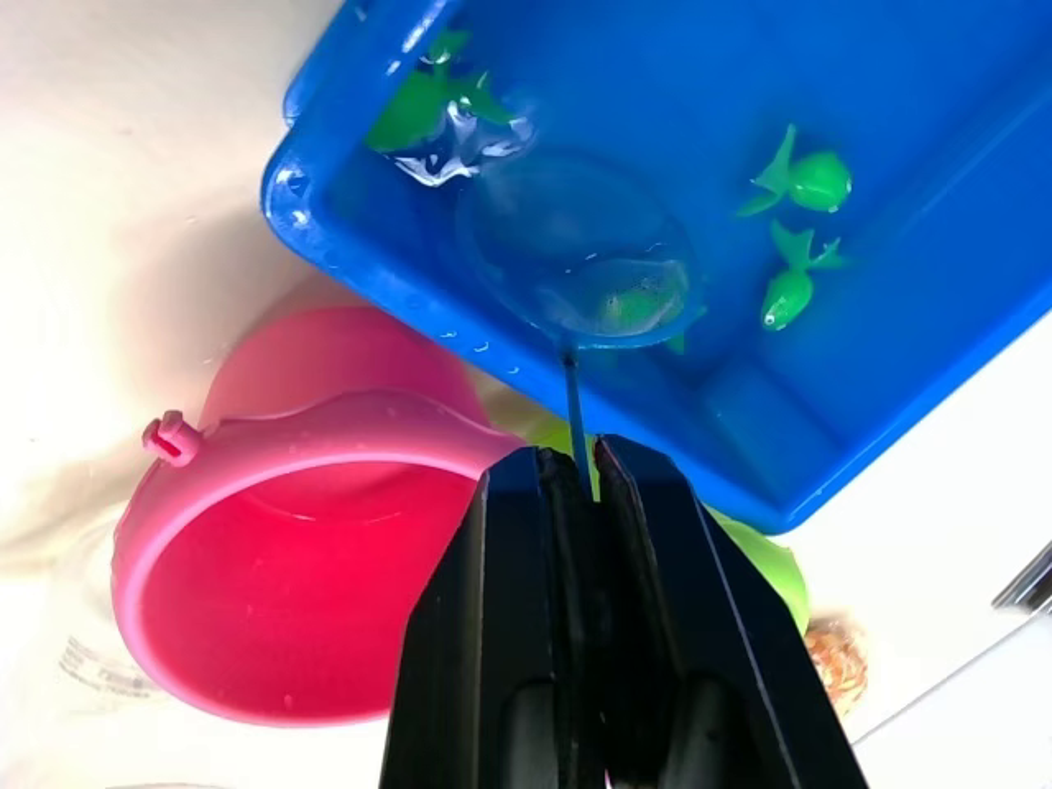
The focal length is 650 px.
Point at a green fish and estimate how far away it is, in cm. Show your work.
Location: (791, 291)
Edges: (799, 313), (809, 228)
Apparent span = sqrt((809 - 799)**2 + (313 - 228)**2) = 86 px
Physical span ~ 2.9 cm
Depth = focal length * physical span / apparent span = 650 * 2.9 / 86 = 21.9 cm
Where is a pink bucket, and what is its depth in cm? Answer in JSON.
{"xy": [286, 530], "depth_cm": 20.6}
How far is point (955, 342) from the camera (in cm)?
20.2
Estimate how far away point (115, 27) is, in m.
0.145
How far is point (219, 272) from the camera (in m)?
0.188
